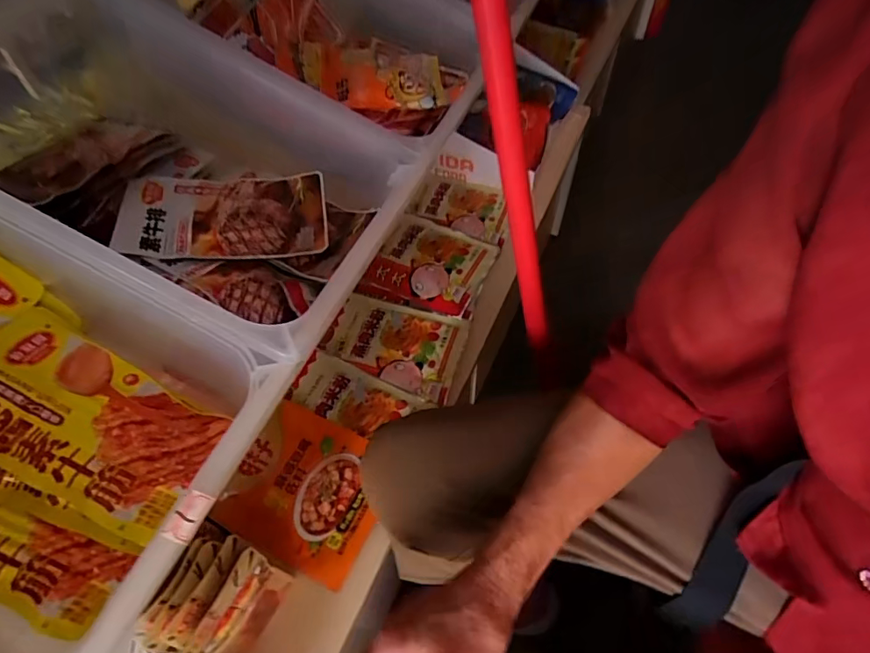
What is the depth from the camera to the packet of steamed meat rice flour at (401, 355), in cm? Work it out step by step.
Edges: (332, 322), (456, 365)
True size parallel to the image plane: about 17.0 cm
Apparent size = sqrt((456 - 332)^2 + (365 - 322)^2) = 131 px
Focal length: about 500 px
Depth = focal length * true size / apparent size = 500 * 17.0 / 131 = 64.9 cm
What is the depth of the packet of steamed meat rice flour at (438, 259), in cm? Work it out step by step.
Edges: (379, 250), (480, 289)
True size parallel to the image plane: about 15.5 cm
Apparent size = sqrt((480 - 379)^2 + (289 - 250)^2) = 108 px
Depth = focal length * true size / apparent size = 500 * 15.5 / 108 = 71.8 cm
